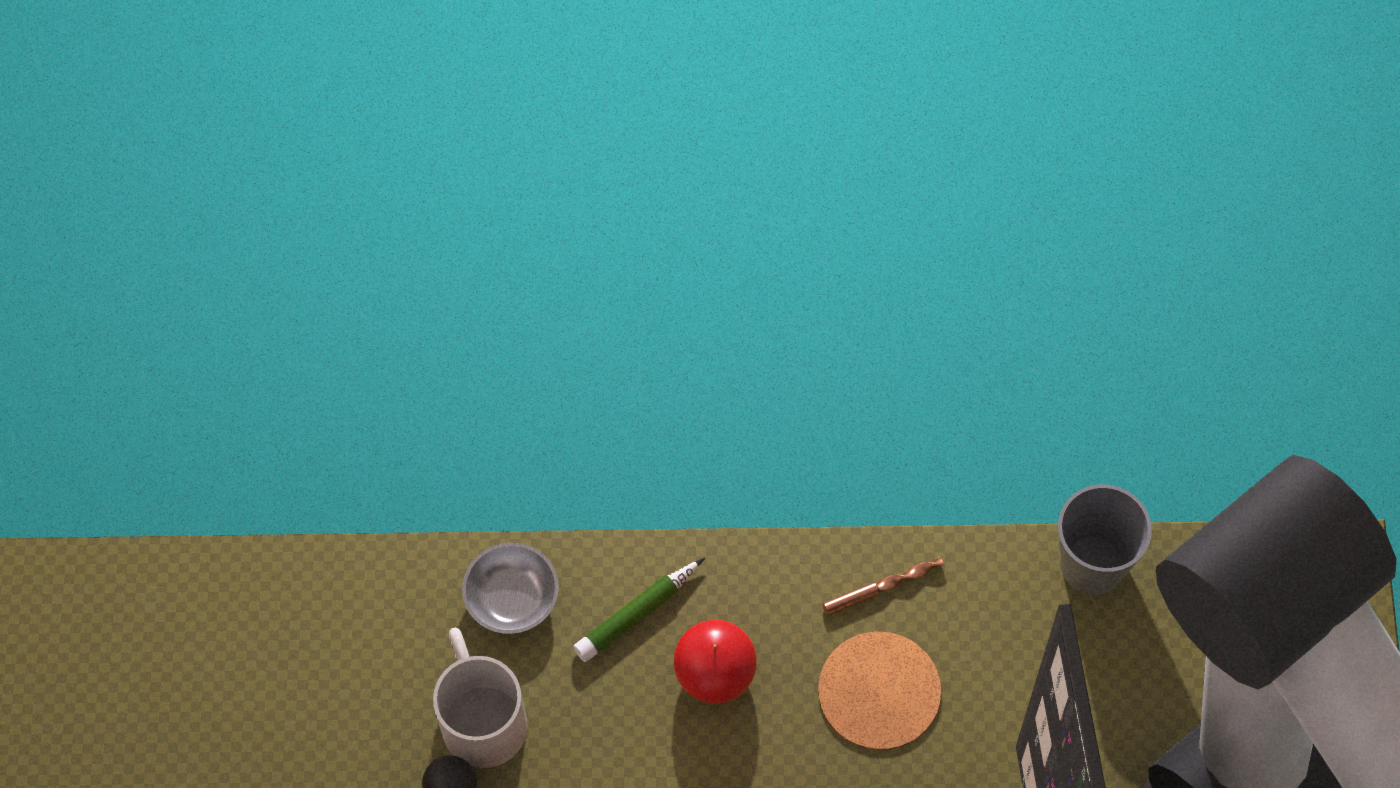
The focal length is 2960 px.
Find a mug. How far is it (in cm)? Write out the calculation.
Pixel: (479, 708)
Edge pixels: (464, 641), (492, 766)
Span in pixels = sqrt((492 - 464)^2 + (766 - 641)^2) = 128 px
Real span ≈ 10.1 cm
Depth = focal length * real span / span in pixels = 2960 * 10.1 / 128 = 233.6 cm
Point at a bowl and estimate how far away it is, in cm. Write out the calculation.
Pixel: (510, 588)
Edge pixels: (462, 588), (557, 588)
Span in pixels = 557 - 462 = 95 px
Real span ≈ 7.6 cm
Depth = focal length * real span / span in pixels = 2960 * 7.6 / 95 = 236.8 cm
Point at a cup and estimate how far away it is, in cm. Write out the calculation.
Pixel: (1101, 537)
Edge pixels: (1064, 575), (1133, 495)
Span in pixels = sqrt((1133 - 1064)^2 + (575 - 495)^2) = 106 px
Real span ≈ 8.4 cm
Depth = focal length * real span / span in pixels = 2960 * 8.4 / 106 = 234.6 cm
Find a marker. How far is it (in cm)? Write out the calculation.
Pixel: (633, 612)
Edge pixels: (578, 654), (704, 558)
Span in pixels = sqrt((704 - 578)^2 + (654 - 558)^2) = 158 px
Real span ≈ 13.0 cm
Depth = focal length * real span / span in pixels = 2960 * 13.0 / 158 = 243.5 cm
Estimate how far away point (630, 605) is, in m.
2.38
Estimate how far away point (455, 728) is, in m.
2.35
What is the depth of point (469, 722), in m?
2.35
